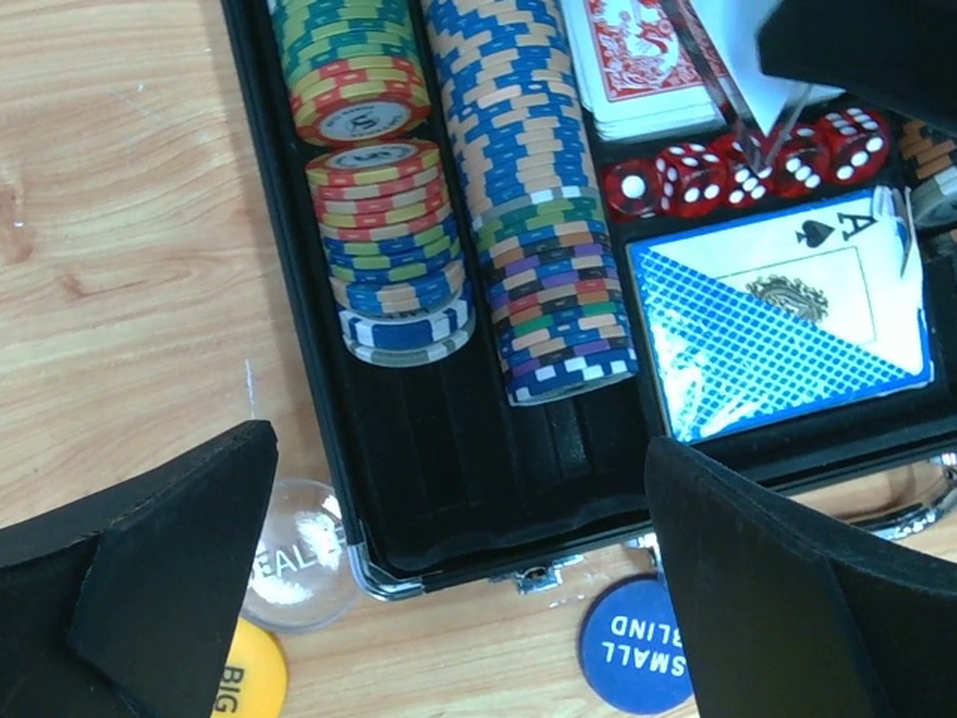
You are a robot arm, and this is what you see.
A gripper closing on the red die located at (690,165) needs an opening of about 0.020 m.
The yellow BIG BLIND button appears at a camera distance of 0.209 m.
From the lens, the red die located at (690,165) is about 0.196 m away.
